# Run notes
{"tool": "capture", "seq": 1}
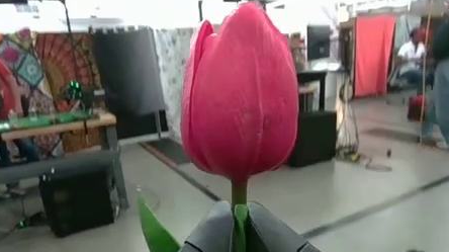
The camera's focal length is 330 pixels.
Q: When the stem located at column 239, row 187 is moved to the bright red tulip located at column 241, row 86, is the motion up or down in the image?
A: Up.
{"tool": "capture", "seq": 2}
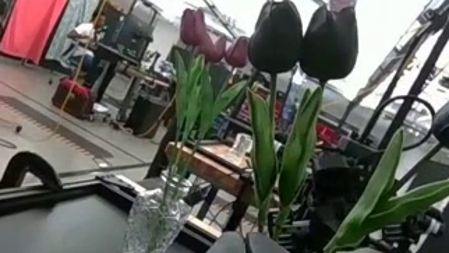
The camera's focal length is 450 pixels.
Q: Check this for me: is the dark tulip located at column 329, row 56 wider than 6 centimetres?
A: No.
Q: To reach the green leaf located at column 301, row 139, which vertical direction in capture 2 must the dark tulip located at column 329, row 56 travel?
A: Down.
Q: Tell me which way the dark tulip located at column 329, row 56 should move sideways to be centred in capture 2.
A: Left.
